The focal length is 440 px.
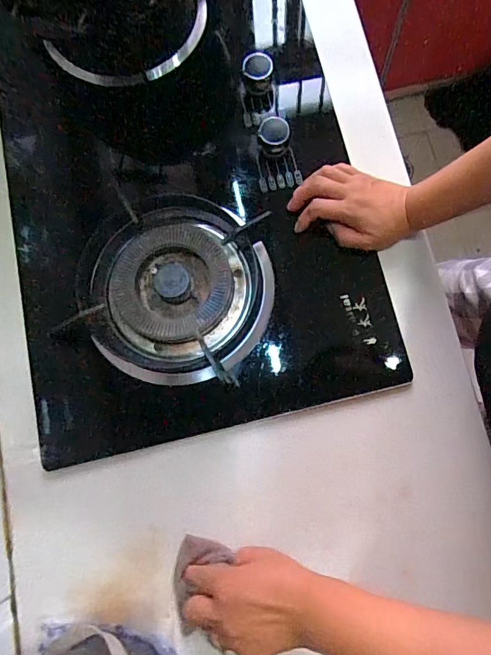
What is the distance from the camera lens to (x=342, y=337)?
1.672 ft

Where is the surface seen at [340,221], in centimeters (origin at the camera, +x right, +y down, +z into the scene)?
(11.2, -12.2, 49.6)

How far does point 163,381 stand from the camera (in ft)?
1.68

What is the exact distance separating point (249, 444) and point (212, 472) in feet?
0.17

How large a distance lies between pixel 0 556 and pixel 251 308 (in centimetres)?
37.0

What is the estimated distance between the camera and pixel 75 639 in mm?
460

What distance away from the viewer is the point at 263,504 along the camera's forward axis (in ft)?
1.60

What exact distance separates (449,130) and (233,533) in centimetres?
131.9

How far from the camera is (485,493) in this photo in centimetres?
46.0

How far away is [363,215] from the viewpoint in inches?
19.11

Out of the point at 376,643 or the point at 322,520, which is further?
the point at 322,520

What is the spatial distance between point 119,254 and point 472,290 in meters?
0.49

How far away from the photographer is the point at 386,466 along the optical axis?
484mm

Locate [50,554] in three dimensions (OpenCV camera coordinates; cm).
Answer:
(-20.6, 24.3, 50.2)

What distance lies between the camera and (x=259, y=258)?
52.7 centimetres

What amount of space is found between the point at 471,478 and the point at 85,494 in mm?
425

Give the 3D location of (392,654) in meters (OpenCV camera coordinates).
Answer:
(0.115, 0.252, 0.337)

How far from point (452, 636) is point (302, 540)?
0.18 metres

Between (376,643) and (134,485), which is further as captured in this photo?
(134,485)

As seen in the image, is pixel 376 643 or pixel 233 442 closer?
pixel 376 643

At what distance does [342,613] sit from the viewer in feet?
1.21
